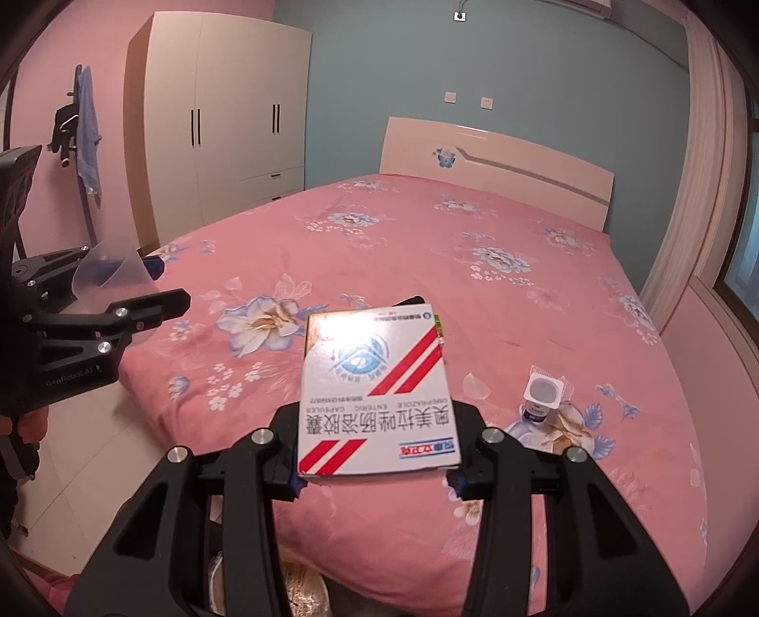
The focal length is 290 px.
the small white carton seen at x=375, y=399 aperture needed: 40 mm
